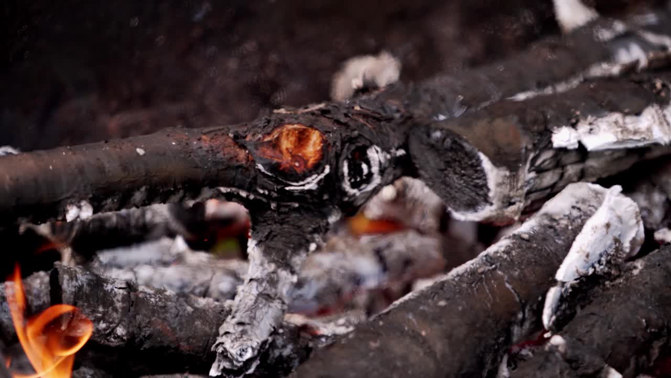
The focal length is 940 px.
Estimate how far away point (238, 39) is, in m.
0.794
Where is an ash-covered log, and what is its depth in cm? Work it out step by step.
Position in the image: (467, 304)
Edge pixels: (301, 377), (604, 194)
Size in pixels = √((604 - 301)² + (377 - 194)²) = 354 px
Physical size ≈ 19.1 cm
Depth = focal length · physical size / size in pixels = 940 · 19.1 / 354 = 50.7 cm
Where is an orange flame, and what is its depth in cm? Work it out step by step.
Position in the image: (47, 334)
Edge pixels: (12, 276), (71, 375)
Size in pixels = √((71 - 12)² + (375 - 276)²) = 115 px
Physical size ≈ 6.3 cm
Depth = focal length · physical size / size in pixels = 940 · 6.3 / 115 = 51.5 cm
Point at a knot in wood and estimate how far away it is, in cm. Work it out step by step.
Position in the image: (293, 147)
Edge pixels: (259, 147), (323, 147)
Size in pixels = 323 - 259 = 64 px
Physical size ≈ 3.7 cm
Depth = focal length · physical size / size in pixels = 940 · 3.7 / 64 = 54.3 cm
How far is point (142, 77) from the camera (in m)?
0.759
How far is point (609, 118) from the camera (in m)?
0.607
